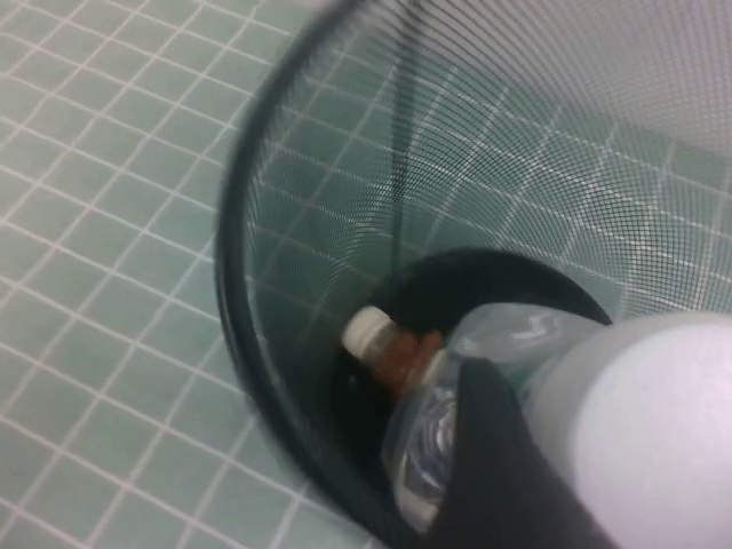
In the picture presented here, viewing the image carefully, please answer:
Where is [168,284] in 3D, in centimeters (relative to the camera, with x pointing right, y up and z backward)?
(-14.4, 0.4, -51.3)

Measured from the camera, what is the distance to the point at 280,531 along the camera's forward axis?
41.6cm

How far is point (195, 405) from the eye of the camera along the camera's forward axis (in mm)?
460

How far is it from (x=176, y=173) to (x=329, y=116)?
0.14 meters

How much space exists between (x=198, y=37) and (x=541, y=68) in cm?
32.5

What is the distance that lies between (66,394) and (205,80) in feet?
1.03

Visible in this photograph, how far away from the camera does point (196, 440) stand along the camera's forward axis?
44.6 centimetres

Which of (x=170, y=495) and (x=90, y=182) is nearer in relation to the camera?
(x=170, y=495)

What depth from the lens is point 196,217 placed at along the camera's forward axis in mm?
547

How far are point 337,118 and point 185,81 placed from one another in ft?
0.50

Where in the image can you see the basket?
(343, 205)

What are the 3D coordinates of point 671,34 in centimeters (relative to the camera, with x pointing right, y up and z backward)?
(21.7, 18.0, -49.3)

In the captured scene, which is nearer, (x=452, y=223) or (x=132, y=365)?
(x=132, y=365)

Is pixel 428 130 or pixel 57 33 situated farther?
pixel 57 33

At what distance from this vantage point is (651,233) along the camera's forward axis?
54.3cm

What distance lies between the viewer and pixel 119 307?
0.50 m

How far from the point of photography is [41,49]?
652mm

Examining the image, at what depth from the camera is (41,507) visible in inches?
16.64
